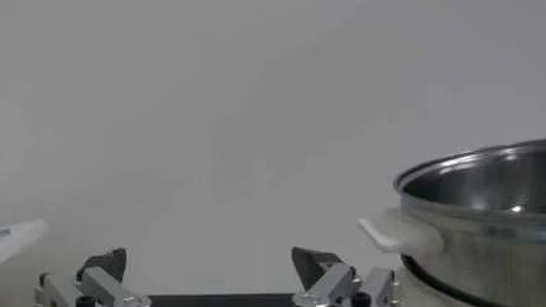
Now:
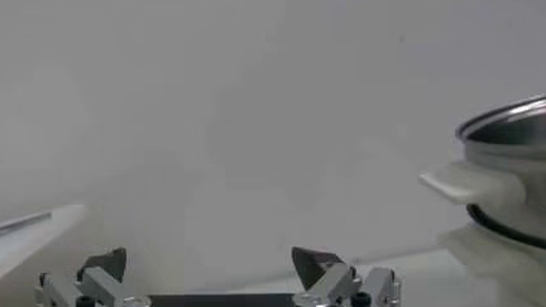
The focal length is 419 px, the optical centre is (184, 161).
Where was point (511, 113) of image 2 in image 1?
[441, 165]
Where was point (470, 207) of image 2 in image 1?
[404, 256]
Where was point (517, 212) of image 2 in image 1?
[436, 263]
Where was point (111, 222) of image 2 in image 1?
[71, 241]
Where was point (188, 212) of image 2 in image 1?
[149, 236]
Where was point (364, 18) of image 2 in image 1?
[326, 62]
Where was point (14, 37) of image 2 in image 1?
out of view
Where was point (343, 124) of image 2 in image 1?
[301, 160]
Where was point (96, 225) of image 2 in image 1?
[56, 243]
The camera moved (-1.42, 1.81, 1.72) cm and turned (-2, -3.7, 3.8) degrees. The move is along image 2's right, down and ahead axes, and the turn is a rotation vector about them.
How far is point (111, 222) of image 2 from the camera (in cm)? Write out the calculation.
Same point in image 1: (71, 241)
Lens distortion: small
With the camera's turn undone = (71, 241) rotated by (2, 3.7, -3.8) degrees = (105, 231)
Disparity in y = 231 − 222 = 9 px, too small to triangulate
Estimated depth ≈ 71.1 cm
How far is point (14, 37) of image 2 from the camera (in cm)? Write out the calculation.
Same point in image 1: out of view, so can't triangulate
Estimated depth ≈ 67.5 cm
